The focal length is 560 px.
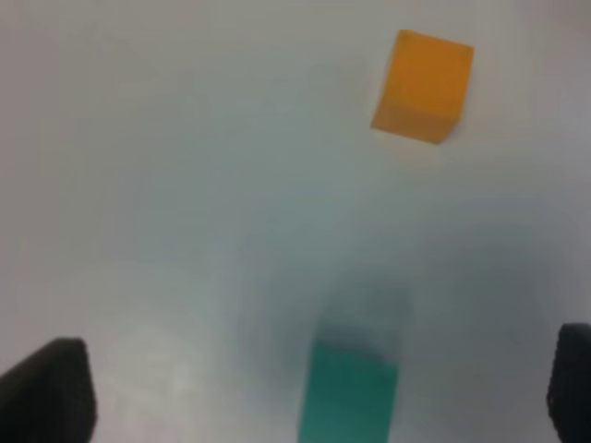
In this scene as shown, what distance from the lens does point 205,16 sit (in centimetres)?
33.5

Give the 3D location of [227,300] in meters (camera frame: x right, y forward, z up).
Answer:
(-0.038, 0.304, -0.042)

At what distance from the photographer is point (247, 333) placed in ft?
0.988

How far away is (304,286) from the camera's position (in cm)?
30.6

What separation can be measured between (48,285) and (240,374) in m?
0.113

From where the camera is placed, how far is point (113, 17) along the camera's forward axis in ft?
1.095

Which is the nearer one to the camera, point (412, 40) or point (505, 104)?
point (412, 40)

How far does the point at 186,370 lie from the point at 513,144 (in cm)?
22.1

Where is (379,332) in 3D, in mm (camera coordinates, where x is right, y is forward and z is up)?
(44, 303, -59)

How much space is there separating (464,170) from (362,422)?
0.150 m

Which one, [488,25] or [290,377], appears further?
[488,25]

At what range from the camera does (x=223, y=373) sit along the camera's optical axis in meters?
0.297

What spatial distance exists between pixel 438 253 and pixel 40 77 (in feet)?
0.809

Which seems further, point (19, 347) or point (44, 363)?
point (19, 347)

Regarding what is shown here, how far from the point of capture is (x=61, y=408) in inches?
4.16

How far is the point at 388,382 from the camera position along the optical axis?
261 millimetres

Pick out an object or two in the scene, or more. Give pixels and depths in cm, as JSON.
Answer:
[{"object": "teal block", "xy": [351, 392], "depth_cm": 26.0}, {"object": "orange block", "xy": [425, 85], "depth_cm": 28.4}]

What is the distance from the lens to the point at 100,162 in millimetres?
317
